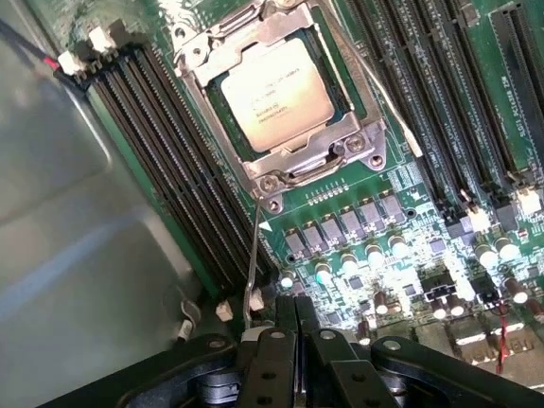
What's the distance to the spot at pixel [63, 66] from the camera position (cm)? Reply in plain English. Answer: Measured from the camera, the spot at pixel [63, 66] is 17.1 centimeters away.
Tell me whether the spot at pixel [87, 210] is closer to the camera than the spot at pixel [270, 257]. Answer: yes
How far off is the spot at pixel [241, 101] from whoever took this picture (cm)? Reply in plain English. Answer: The photo places the spot at pixel [241, 101] at a depth of 17.3 centimeters.
